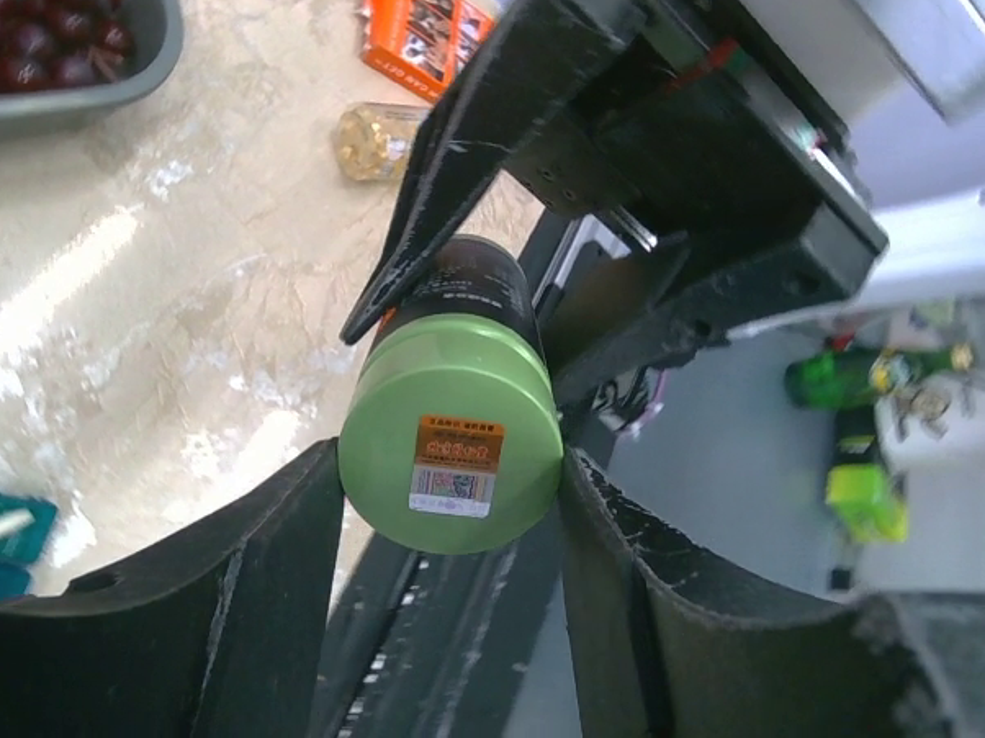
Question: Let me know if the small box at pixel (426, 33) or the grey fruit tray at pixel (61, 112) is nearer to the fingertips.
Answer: The grey fruit tray

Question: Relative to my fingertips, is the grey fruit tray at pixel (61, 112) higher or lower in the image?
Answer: Higher

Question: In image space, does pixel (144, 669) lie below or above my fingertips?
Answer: Below

